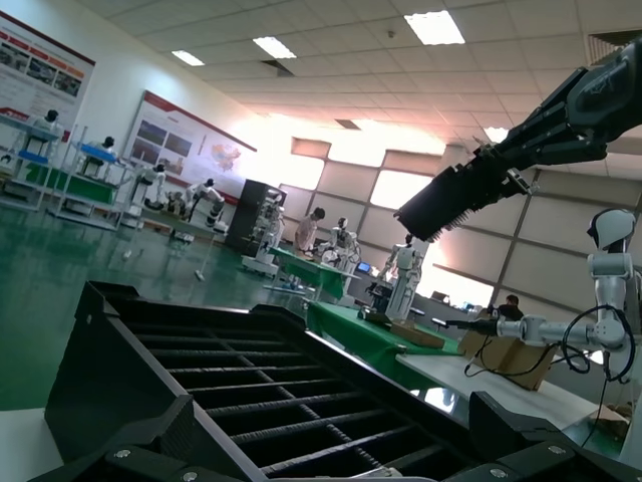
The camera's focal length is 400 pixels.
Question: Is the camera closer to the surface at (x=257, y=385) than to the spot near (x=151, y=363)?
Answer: No.

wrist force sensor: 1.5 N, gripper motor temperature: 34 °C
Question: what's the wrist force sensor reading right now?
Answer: the wrist force sensor is reading 1.5 N.

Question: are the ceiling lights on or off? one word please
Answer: on

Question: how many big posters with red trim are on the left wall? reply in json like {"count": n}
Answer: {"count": 2}

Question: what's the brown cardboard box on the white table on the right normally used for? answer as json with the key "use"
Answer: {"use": "storing or shipping things"}

